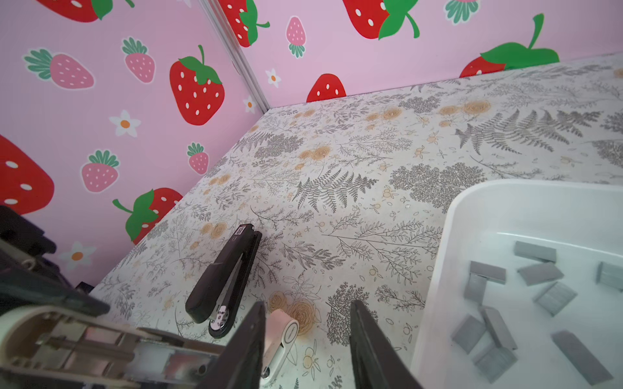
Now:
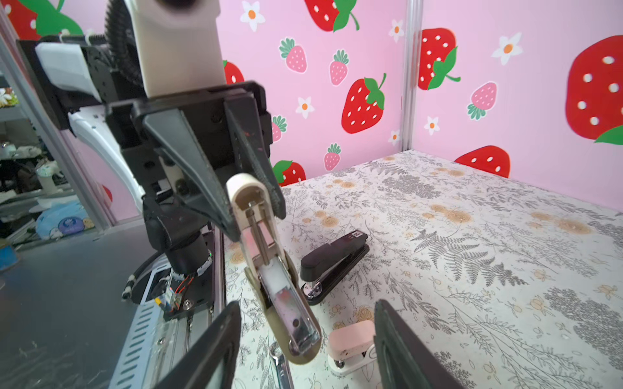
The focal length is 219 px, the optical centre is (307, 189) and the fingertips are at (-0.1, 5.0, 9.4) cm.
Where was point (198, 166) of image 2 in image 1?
out of view
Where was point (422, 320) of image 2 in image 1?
[320, 268]
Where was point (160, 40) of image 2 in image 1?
out of view
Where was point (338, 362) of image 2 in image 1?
[265, 373]
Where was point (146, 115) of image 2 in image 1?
out of view
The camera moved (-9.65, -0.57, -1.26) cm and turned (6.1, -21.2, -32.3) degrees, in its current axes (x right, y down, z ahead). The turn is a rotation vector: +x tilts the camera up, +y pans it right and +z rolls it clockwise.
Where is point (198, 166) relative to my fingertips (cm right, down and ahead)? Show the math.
In image 1: out of view, so can't triangulate
Depth: about 11.4 cm
Right of the camera = (x - centre x) * depth / focal length = (198 - 307) * 11.4 / 219 = -5.7 cm
Down from the camera = (y - centre y) * depth / focal length = (166 - 189) * 11.4 / 219 = -1.2 cm
From the fingertips = (right, down, depth) - fingertips = (-5.7, -1.2, 11.4) - (-0.1, 5.0, 9.4) = (-5.6, -6.2, 2.0) cm
Between the fingers? no
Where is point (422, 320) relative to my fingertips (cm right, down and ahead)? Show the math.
In image 1: (320, 268)
Lens distortion: small
Without the rotation = (320, 268) rotated by (-6.1, 21.2, 32.3) degrees = (347, 317)
Shift in x = 347 - 422 = -75 px
Pixels from centre = 347 - 307 = 40 px
Depth = (focal length * move right - pixels from centre * move ahead) / shift = (219 * (-9.65) - 40 * (-1.26)) / (-75) = (-2113.35 - (-50.4)) / (-75) = -2062.95 / (-75) = 27.5 cm
Right of the camera: about 14.5 cm
Down from the camera: about 15.5 cm
From the fingertips = (right, down, depth) - fingertips = (14.5, 15.5, 27.5) - (-0.1, 5.0, 9.4) = (14.6, 10.5, 18.1) cm
Between the fingers? no
